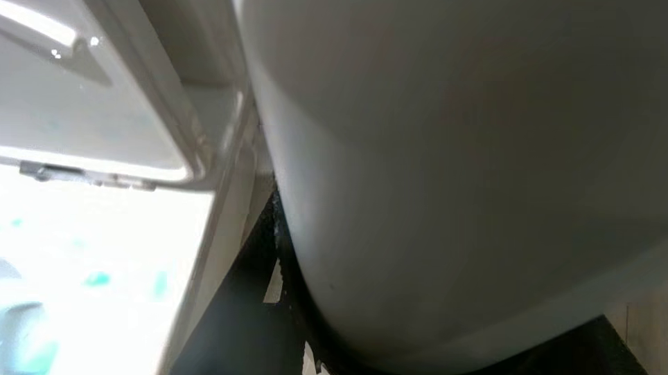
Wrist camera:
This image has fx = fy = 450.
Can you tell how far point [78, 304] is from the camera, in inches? Roughly 14.0 inches from the viewpoint.
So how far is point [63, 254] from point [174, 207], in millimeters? They're about 94 millimeters apart.
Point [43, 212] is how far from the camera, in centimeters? 36.5 centimeters from the camera.
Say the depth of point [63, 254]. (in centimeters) About 36.0 centimeters from the camera.
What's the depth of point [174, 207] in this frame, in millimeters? The camera is 368 millimeters from point [174, 207].
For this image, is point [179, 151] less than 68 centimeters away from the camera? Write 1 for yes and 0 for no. 1
